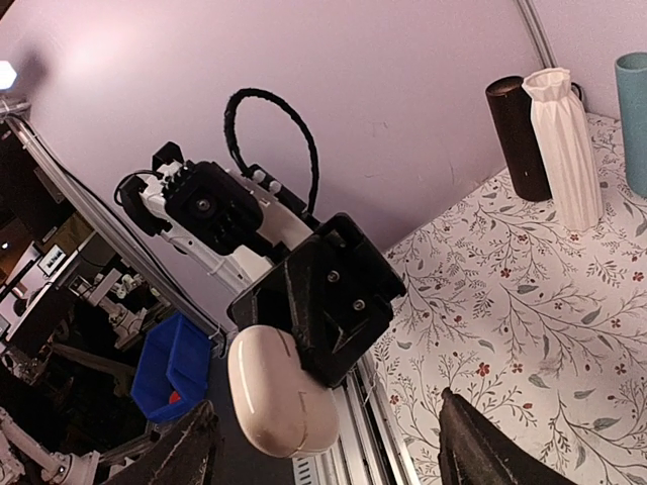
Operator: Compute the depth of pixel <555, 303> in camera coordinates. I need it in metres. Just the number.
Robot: 0.387
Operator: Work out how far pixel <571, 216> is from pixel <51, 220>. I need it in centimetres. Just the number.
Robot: 108.0
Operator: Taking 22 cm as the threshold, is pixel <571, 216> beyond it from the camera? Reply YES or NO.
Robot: YES.
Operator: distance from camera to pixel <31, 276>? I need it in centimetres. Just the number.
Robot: 278.0
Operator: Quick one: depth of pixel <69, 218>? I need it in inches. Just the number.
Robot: 27.0
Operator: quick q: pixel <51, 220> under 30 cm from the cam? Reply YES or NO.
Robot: NO.
